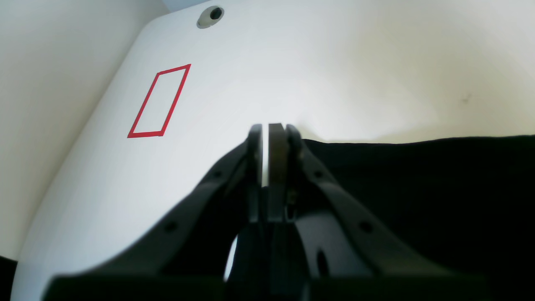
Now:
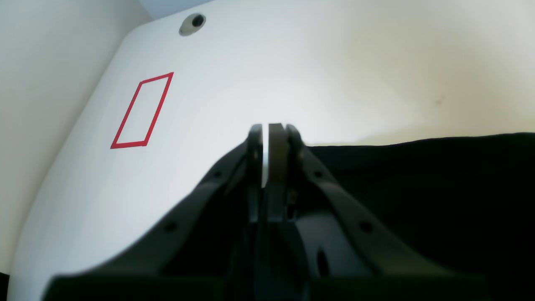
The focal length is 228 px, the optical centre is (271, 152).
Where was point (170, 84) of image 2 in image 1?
[187, 76]
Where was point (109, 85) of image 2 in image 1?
[126, 75]
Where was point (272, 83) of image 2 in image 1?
[289, 77]
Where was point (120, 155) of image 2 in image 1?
[137, 145]
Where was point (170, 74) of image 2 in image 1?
[188, 66]
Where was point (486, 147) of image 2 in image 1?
[510, 149]
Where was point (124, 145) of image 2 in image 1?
[140, 135]
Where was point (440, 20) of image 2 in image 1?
[465, 18]
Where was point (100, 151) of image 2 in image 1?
[116, 140]
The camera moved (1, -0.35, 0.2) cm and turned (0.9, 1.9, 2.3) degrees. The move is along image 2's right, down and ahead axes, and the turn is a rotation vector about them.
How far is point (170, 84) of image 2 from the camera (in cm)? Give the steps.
Match in image 1: (187, 76)
Lens distortion: small
Corrected for the turn = (187, 76) rotated by (-0.9, -1.9, -2.3) degrees = (176, 83)
Parallax in x = 176 − 170 = 6 px, too small to triangulate
Estimated depth ≈ 44.6 cm
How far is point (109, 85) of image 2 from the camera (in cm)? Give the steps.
Match in image 1: (126, 75)
Lens distortion: small
Corrected for the turn = (126, 75) rotated by (-0.9, -1.9, -2.3) degrees = (113, 83)
Parallax in x = 113 − 109 = 4 px, too small to triangulate
Estimated depth ≈ 53.7 cm
